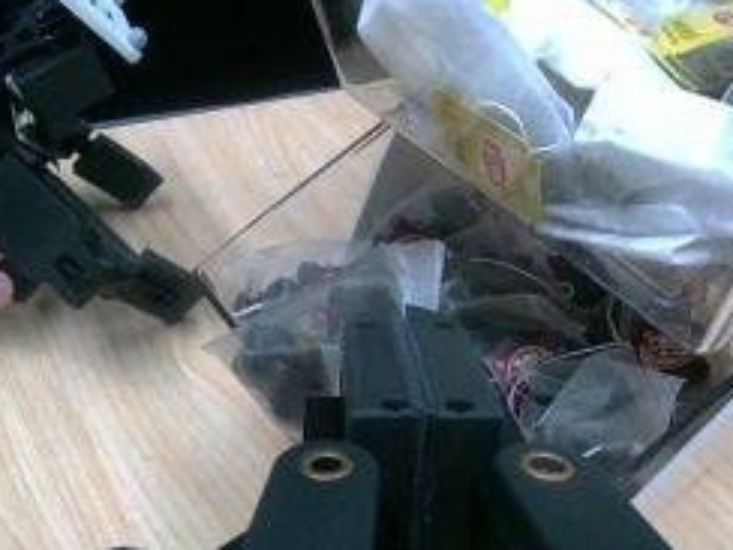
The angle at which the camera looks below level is 40 degrees.
